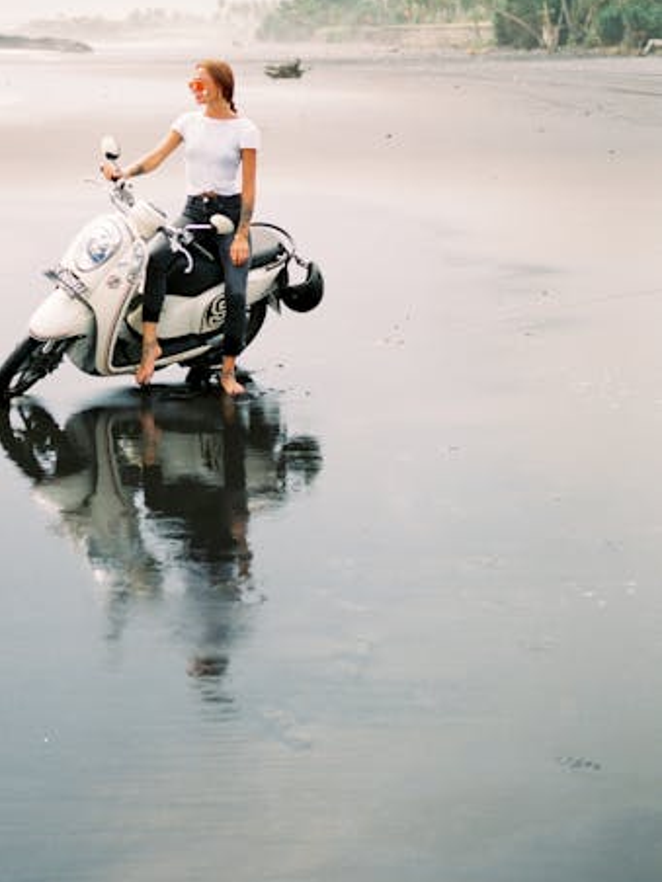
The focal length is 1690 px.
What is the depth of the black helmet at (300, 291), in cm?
914.8
